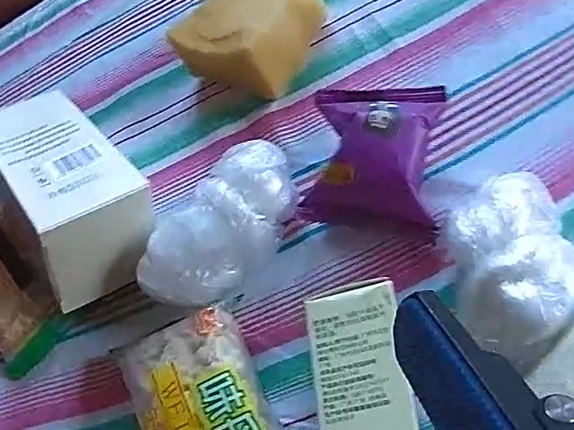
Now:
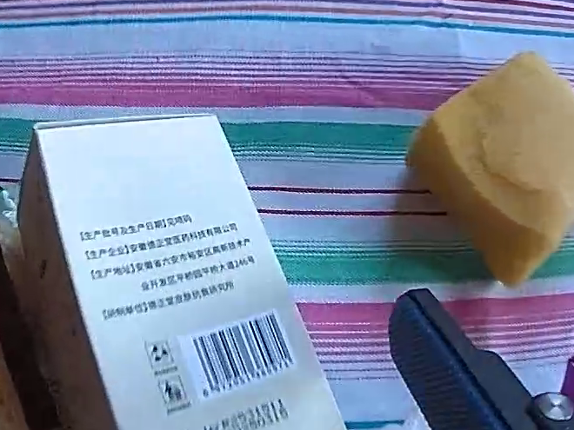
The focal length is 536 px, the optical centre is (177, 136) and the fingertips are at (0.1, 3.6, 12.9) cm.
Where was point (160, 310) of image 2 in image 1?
[34, 157]
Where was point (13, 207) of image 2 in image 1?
out of view
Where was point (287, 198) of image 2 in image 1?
[136, 127]
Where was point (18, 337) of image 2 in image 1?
[7, 248]
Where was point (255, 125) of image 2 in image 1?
[110, 105]
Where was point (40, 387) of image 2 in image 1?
[22, 265]
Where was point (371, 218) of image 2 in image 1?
[186, 112]
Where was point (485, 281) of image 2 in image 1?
[264, 105]
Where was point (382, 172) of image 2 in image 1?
[186, 87]
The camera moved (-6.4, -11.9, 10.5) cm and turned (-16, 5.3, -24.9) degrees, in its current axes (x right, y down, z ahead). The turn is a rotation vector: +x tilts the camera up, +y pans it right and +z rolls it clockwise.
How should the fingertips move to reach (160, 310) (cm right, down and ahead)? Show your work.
Same point in image 1: (34, 157)
Lens distortion: small
Corrected for the turn = (34, 157) rotated by (16, -5.3, 24.9) degrees = (11, -72)
Parallax in y = -72 - 310 = -382 px
Pixels from centre = -72 - 136 = -208 px
Depth = (focal length * move down - pixels from centre * move ahead) / parallax = (536 * (-11.9) - (-208) * 10.5) / (-382) = (-6378.4 - (-2184)) / (-382) = -4194.4 / (-382) = 11.0 cm
Right of the camera = (x - centre x) * depth / focal length = (160 - 177) * 11.0 / 536 = -0.3 cm
Down from the camera = (y - centre y) * depth / focal length = (310 - 136) * 11.0 / 536 = 3.6 cm
Offset = (right, down, depth) - fingertips = (-0.3, 3.6, 11.0) - (0.1, 3.6, 12.9) = (-0.4, 0.0, -1.9) cm
If I closed now, would that point be between the fingertips? yes
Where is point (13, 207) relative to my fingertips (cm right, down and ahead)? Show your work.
Same point in image 1: out of view, so can't triangulate
Depth ~ 16.5 cm
Right of the camera ~ -5.2 cm
Down from the camera ~ 2.3 cm
Offset = (right, down, depth) - fingertips = (-5.2, 2.3, 16.5) - (0.1, 3.6, 12.9) = (-5.3, -1.3, 3.6) cm
If I closed now, would that point be between the fingertips? no
